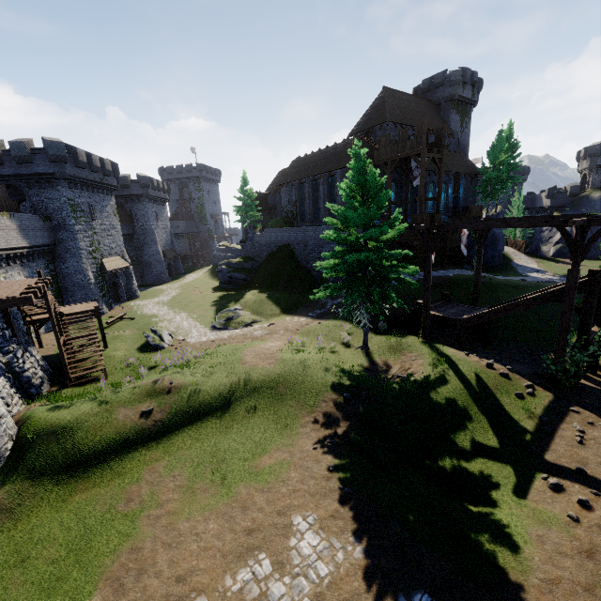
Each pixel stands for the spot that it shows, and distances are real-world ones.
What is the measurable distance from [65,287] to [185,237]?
133 feet

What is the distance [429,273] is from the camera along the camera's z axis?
16.4 meters

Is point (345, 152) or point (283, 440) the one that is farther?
point (345, 152)

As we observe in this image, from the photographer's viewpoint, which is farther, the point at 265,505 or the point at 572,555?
the point at 265,505

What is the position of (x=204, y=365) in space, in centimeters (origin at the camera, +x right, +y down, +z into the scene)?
(-537, 364, 1675)

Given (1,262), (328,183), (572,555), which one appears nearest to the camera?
(572,555)

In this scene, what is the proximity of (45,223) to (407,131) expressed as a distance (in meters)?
35.0

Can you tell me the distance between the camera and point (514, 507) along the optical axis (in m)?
8.09

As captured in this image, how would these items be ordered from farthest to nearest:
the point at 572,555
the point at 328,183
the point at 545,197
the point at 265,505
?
1. the point at 545,197
2. the point at 328,183
3. the point at 265,505
4. the point at 572,555

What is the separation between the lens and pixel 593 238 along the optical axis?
10930 millimetres

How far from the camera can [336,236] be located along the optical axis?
14625mm

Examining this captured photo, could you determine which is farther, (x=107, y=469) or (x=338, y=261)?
(x=338, y=261)

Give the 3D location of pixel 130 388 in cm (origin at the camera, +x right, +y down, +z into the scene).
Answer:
(-789, 409, 1399)

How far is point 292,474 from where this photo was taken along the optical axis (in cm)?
996

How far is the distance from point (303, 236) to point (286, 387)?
2269 cm

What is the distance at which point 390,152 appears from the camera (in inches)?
1190

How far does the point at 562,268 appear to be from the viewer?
137 feet

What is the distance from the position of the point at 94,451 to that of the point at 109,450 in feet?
1.58

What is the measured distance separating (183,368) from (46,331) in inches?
767

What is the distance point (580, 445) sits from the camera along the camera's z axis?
9461 millimetres

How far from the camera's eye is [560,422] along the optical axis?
34.6ft

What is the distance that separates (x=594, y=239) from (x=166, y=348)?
2400 centimetres

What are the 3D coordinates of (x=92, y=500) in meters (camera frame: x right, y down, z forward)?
(-6.73, 6.48, 9.72)
